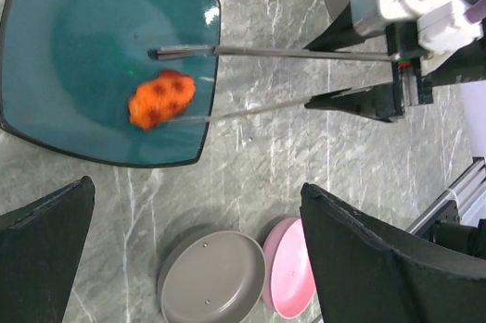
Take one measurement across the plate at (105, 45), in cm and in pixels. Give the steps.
True size ≈ 18.7 cm
Edges: (0, 24), (217, 69)
Size in the image = √((217 − 0)² + (69 − 24)²) = 222 px
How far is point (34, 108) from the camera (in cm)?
26.6
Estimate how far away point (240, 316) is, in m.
0.36
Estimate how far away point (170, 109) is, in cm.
31.8
